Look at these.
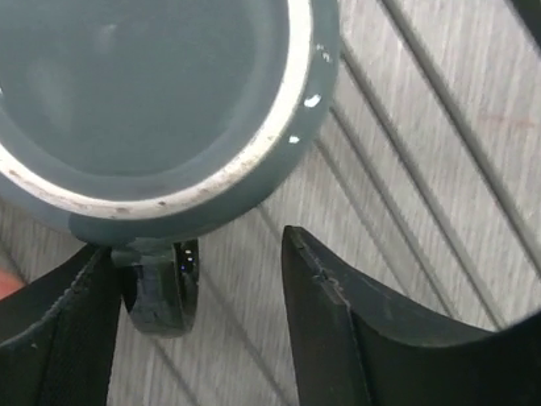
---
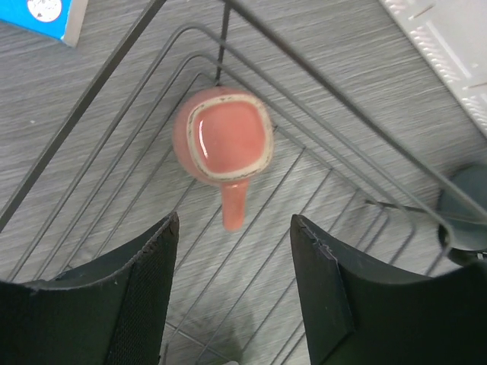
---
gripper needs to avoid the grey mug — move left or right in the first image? Right
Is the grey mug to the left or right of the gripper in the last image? Right
